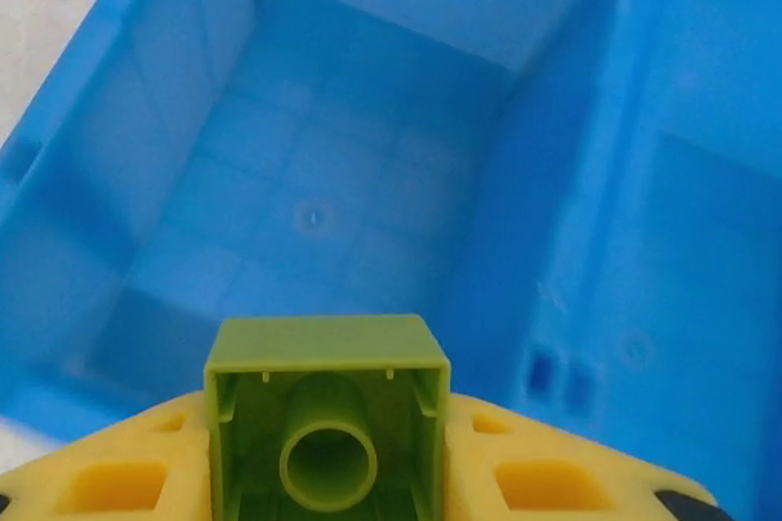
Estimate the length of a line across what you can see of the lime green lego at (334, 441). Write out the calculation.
Actual size ≈ 2.9 cm
Endpoints: (211, 441), (443, 441)
Size in the image = 443 - 211 = 232 px
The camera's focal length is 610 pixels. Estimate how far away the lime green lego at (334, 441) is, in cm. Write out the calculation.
Distance from the camera = focal length × actual size / size in the image = 610 × 2.9 / 232 = 7.6 cm
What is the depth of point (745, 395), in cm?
26.1
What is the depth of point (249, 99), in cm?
28.1
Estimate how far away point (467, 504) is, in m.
0.062
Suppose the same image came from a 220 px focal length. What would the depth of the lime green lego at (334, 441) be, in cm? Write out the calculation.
Distance from the camera = focal length × actual size / size in the image = 220 × 2.9 / 232 = 2.8 cm
